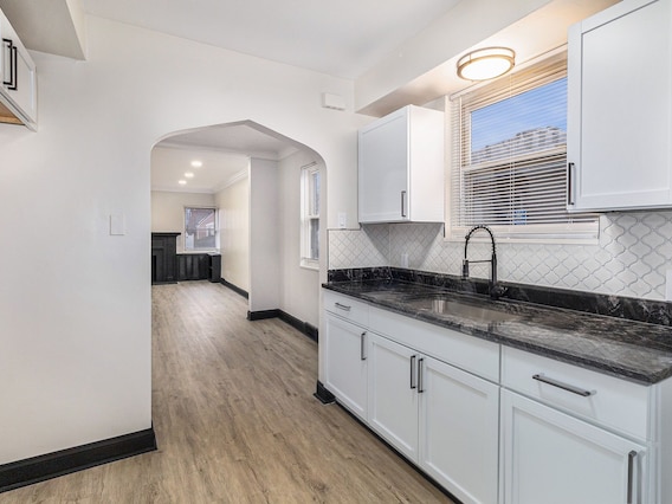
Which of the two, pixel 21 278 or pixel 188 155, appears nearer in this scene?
pixel 21 278

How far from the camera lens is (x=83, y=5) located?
2116 millimetres

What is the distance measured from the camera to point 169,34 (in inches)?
96.2

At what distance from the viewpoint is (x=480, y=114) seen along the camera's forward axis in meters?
2.56

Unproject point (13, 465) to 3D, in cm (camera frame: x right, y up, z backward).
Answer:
(-178, -118, -208)

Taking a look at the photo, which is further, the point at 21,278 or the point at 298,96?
the point at 298,96

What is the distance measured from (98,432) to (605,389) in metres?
2.64

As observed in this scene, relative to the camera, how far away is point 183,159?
6.57 m

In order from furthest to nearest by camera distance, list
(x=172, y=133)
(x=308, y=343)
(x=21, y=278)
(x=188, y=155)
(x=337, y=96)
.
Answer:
1. (x=188, y=155)
2. (x=308, y=343)
3. (x=337, y=96)
4. (x=172, y=133)
5. (x=21, y=278)

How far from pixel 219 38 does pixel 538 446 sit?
2.87 metres

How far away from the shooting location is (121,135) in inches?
91.0

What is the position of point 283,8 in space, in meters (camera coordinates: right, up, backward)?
(-0.31, 1.43, -2.19)

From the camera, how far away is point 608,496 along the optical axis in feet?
3.93

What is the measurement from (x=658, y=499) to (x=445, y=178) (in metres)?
2.11

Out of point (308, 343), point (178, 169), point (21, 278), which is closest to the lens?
point (21, 278)

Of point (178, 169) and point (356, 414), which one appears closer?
point (356, 414)

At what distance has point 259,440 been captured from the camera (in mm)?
2498

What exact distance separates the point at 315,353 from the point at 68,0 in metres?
3.60

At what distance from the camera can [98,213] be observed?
2268 mm

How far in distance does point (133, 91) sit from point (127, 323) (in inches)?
57.1

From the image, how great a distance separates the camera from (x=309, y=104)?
296 centimetres

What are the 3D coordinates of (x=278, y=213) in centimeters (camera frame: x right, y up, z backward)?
(-93, 62, -604)

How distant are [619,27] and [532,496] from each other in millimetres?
1873
